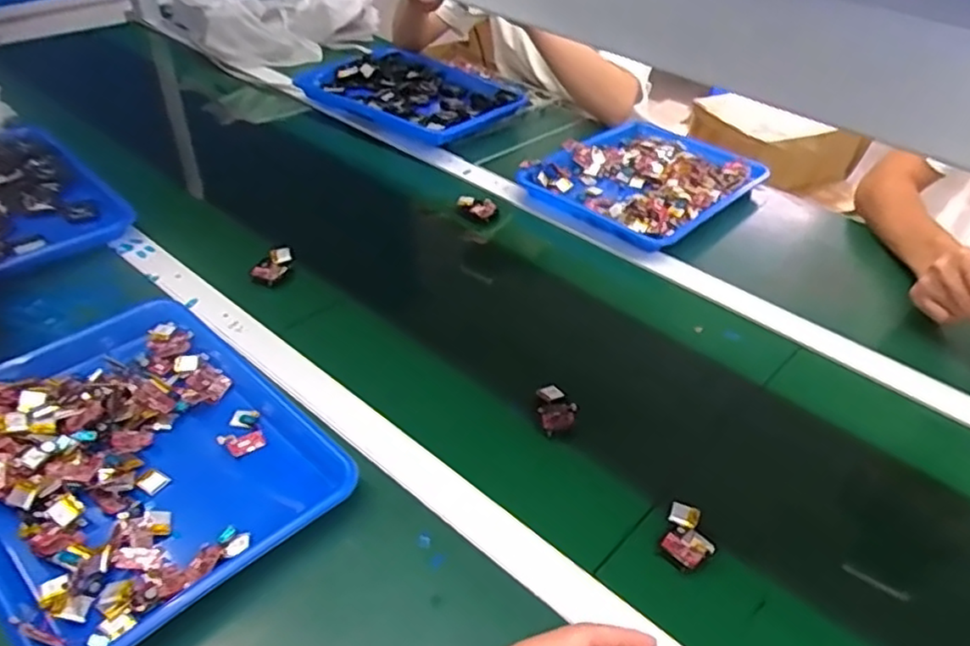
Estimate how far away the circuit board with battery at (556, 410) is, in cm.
63.7
